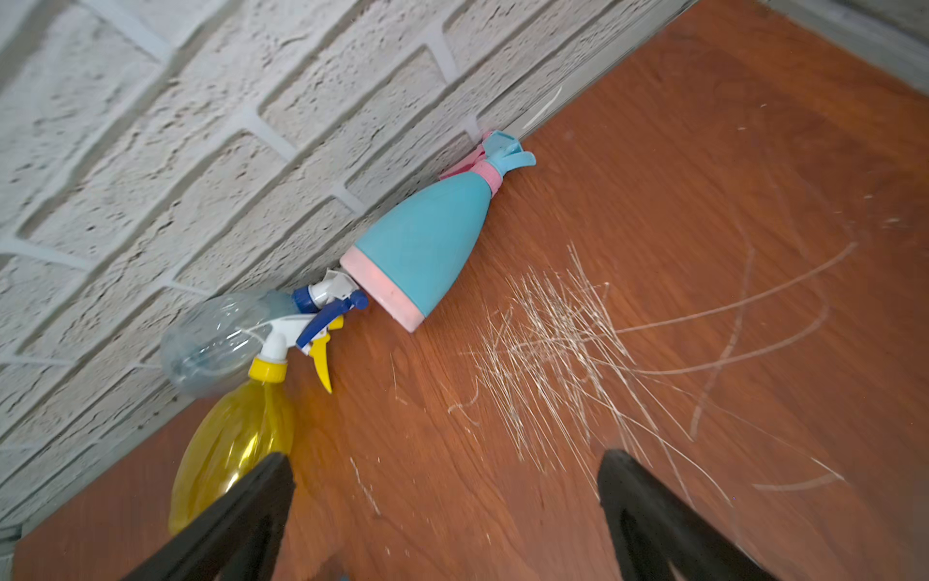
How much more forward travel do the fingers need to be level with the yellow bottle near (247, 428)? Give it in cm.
about 14.9 centimeters
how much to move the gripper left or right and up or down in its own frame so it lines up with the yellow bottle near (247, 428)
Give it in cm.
left by 18.6 centimeters, down by 15.5 centimeters
